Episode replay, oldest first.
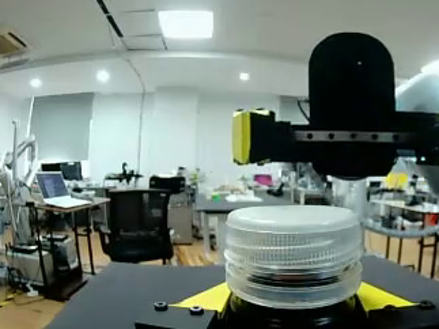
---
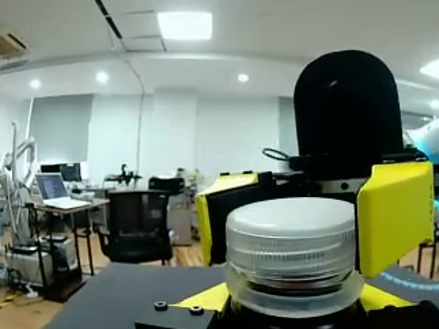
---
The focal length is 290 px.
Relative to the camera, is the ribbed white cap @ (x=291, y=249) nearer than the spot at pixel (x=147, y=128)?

Yes.

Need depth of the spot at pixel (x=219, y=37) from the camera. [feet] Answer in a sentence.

The depth of the spot at pixel (x=219, y=37) is 9.2 feet.

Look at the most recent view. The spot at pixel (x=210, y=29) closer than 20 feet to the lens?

Yes.

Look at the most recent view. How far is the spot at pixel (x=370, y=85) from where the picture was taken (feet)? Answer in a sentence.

The depth of the spot at pixel (x=370, y=85) is 0.5 feet.

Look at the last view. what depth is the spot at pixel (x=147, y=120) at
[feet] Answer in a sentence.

The camera depth at the spot at pixel (x=147, y=120) is 14.0 feet.

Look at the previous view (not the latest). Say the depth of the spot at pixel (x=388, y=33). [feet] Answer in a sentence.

The spot at pixel (x=388, y=33) lies at roughly 7.7 feet from the camera.

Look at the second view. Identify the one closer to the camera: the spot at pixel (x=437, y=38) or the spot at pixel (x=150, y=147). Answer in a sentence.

In the comparison between the spot at pixel (x=437, y=38) and the spot at pixel (x=150, y=147), the closer to the camera is the spot at pixel (x=437, y=38).

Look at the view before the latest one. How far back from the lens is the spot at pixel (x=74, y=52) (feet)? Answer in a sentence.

From the lens, the spot at pixel (x=74, y=52) is about 9.8 feet away.

